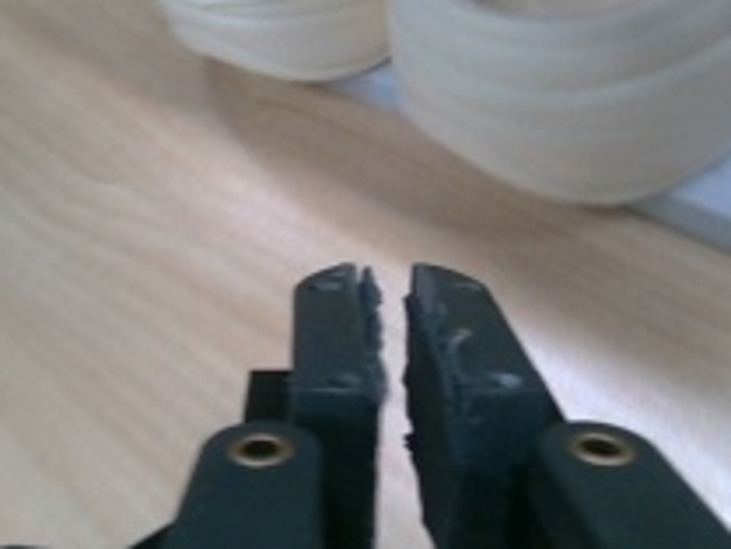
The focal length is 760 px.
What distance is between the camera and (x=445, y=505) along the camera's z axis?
0.081 metres

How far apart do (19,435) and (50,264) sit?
0.054 metres

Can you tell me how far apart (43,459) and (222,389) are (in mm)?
52

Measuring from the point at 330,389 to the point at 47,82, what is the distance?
0.761 feet

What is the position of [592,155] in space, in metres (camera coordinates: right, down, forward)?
(0.048, -0.025, 0.164)

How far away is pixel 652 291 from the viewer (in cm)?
18.5

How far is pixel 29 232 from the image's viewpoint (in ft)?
0.769

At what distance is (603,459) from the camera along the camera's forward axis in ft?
0.235

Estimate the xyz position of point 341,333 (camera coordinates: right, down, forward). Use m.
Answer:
(-0.003, 0.007, 0.089)

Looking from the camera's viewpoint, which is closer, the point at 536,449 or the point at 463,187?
the point at 536,449

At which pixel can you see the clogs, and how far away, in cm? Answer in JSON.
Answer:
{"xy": [564, 43], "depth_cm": 14.7}

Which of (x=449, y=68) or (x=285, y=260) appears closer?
(x=449, y=68)

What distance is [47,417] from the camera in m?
0.202

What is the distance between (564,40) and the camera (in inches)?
5.77

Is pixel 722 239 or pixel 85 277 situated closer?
pixel 722 239

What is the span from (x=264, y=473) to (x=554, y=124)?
11.3 centimetres

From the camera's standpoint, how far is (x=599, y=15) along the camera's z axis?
0.144 m

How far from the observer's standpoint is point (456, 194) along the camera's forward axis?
0.209m
